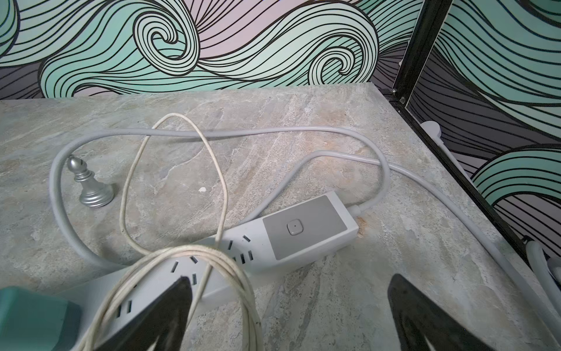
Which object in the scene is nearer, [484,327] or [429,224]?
[484,327]

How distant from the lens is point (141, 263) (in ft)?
0.47

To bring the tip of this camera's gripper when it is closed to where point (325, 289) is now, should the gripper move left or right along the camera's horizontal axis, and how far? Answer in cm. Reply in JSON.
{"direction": "right", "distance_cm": 3.4}

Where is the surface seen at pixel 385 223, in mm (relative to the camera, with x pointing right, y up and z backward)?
(109, -51, -214)

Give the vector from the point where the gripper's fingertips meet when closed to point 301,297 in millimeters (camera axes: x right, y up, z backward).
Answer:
(13, -47, -71)

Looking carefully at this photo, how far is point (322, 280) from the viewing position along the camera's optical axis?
17.5 centimetres

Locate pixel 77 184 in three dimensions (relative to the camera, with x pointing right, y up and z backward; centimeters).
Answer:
(-25.1, -1.2, -23.8)

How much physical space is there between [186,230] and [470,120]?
407 mm

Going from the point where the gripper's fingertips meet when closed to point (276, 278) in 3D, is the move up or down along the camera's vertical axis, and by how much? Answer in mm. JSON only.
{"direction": "down", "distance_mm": 35}

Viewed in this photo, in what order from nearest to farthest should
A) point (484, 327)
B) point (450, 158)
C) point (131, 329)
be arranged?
point (131, 329) < point (484, 327) < point (450, 158)

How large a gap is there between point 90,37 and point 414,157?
581 millimetres

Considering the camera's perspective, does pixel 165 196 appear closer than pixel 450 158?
Yes

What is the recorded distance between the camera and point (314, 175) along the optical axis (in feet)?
0.84

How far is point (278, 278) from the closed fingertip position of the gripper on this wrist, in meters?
0.09

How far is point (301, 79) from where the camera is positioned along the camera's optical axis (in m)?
0.43

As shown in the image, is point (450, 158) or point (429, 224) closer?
point (429, 224)

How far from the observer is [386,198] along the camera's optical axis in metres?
0.24

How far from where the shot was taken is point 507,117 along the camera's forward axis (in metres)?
0.25

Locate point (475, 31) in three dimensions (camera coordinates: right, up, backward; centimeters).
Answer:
(27.3, 19.0, -28.2)

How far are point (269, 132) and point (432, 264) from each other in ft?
0.83

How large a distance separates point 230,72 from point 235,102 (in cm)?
7.9

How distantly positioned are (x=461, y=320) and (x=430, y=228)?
7.9 centimetres

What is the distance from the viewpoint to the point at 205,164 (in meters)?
0.27

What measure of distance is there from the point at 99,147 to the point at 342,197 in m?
0.34

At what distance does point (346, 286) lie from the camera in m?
0.17

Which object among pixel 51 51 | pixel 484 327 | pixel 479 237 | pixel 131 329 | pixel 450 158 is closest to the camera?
pixel 131 329

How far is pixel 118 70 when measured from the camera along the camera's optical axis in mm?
388
